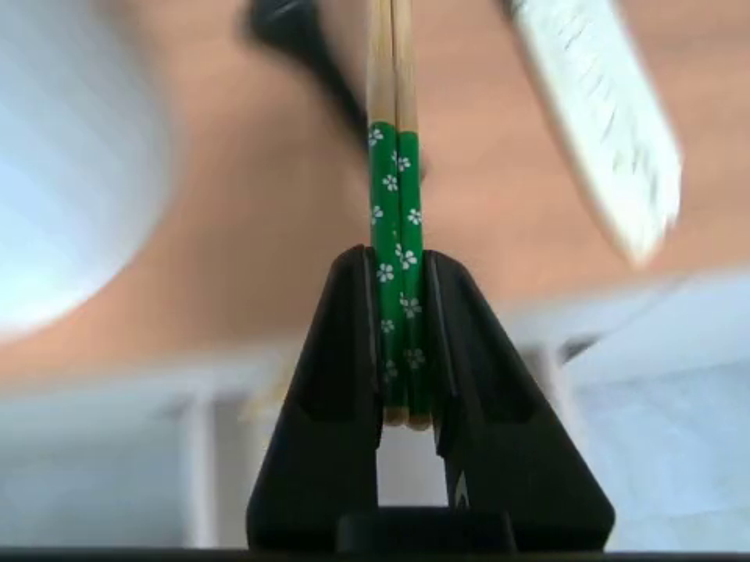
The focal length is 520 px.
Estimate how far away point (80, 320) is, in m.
0.246
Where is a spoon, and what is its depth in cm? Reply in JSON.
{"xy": [300, 38], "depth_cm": 28.4}
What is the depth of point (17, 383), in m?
0.240
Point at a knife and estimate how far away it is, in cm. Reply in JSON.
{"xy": [597, 108], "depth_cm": 23.7}
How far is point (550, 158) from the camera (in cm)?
23.9
